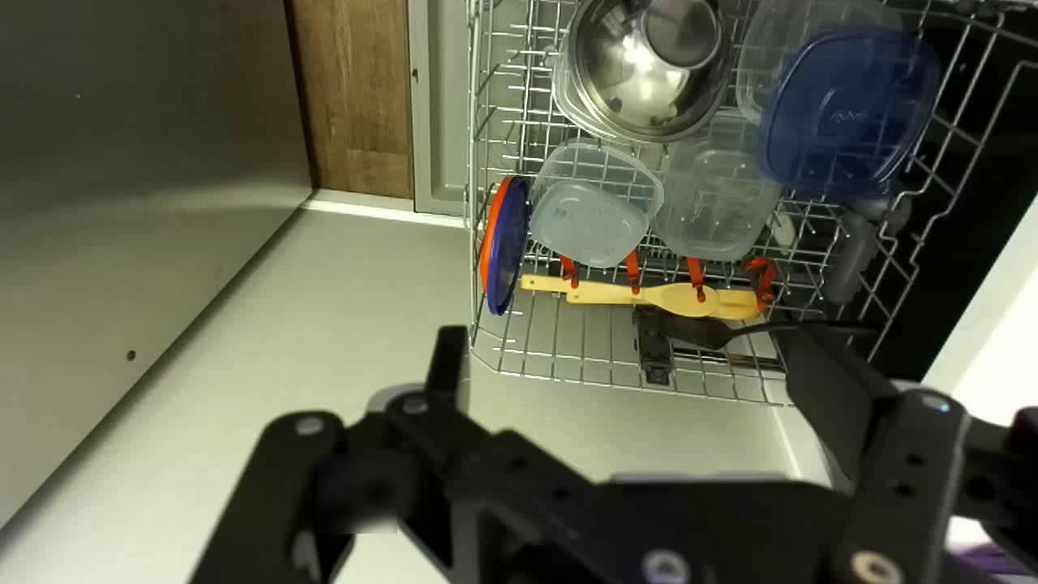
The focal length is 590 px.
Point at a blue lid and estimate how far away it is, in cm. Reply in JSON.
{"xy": [851, 113], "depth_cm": 63.6}
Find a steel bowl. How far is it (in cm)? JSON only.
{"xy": [649, 70], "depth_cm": 65.3}
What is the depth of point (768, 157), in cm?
66.2
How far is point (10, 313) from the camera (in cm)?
63.5
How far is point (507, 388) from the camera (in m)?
0.917
